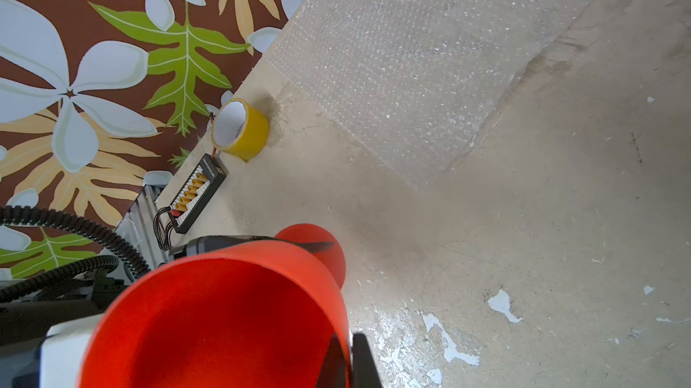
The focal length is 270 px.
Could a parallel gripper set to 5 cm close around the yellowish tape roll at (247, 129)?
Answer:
No
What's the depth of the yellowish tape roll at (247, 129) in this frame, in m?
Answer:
That's 0.440 m.
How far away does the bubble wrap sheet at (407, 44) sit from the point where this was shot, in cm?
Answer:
Somewhere near 39.0 cm.
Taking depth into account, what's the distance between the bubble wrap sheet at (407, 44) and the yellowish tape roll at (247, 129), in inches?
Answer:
roughly 10.8 in
